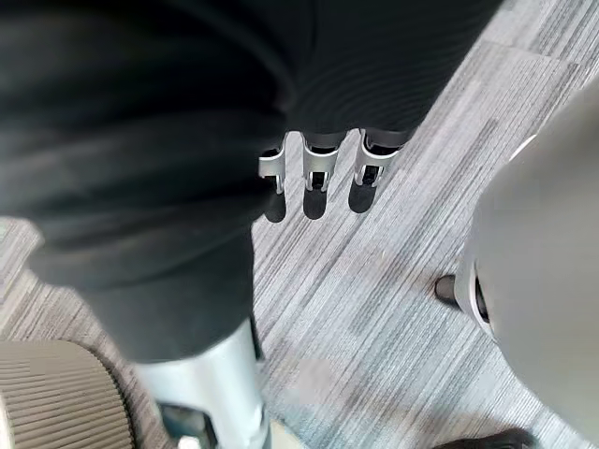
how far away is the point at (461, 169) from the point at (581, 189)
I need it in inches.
About 19.0 in
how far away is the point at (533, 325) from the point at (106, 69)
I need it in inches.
About 8.2 in
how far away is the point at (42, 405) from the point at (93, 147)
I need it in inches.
About 30.5 in
